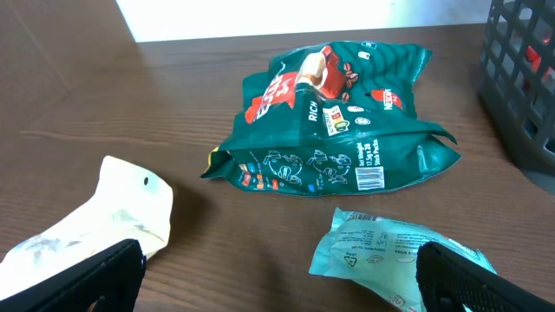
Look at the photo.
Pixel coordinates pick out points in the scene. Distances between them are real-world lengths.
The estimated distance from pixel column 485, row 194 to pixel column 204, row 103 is 37.5 centimeters.
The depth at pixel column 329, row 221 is 26.0 centimeters.
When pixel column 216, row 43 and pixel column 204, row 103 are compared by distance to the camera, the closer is pixel column 204, row 103.
